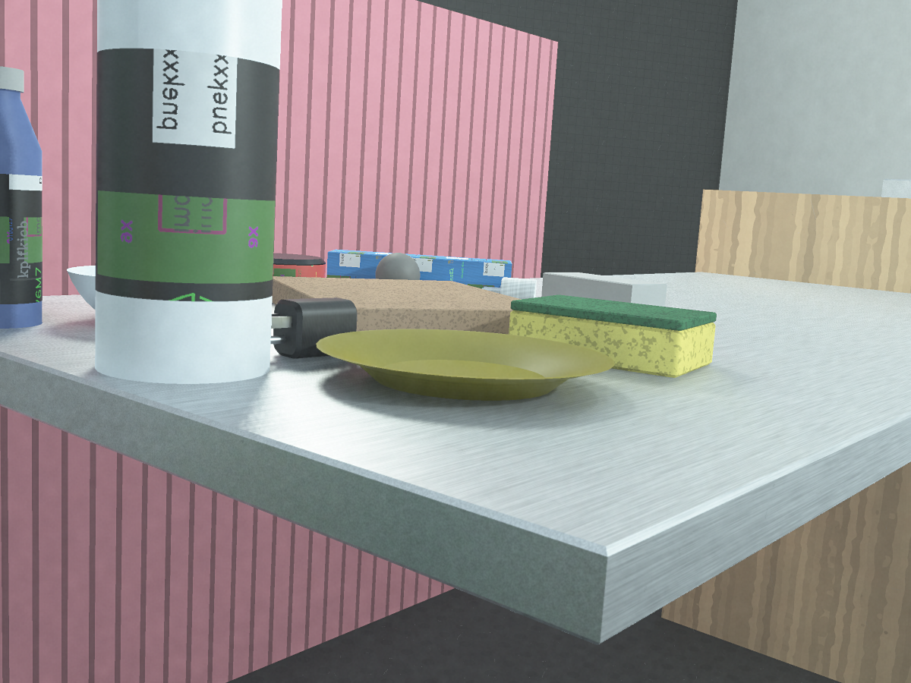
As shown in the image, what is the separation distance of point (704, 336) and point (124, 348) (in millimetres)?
343

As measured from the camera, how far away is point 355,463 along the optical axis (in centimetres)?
34.2

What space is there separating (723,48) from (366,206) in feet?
10.46

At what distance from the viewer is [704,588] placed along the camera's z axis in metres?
1.68

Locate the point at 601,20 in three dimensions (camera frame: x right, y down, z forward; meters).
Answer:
(0.614, -1.347, 4.008)

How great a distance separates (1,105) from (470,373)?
0.33 metres

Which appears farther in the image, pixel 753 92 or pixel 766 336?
pixel 753 92

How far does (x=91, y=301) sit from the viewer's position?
62.0 cm

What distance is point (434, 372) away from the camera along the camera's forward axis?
1.670 feet

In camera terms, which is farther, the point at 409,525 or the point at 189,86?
the point at 189,86

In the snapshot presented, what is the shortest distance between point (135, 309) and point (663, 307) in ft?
1.10

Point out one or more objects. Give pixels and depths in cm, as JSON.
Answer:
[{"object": "plate", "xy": [464, 362], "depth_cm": 54.6}]

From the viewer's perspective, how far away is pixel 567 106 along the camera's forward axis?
4.02m

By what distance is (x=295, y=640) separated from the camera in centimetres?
151.4

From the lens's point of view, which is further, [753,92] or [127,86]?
[753,92]

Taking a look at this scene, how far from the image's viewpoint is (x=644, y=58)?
4.09 meters

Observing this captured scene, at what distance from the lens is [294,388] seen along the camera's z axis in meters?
0.46

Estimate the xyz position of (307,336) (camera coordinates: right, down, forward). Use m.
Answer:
(-0.084, -0.003, 0.542)
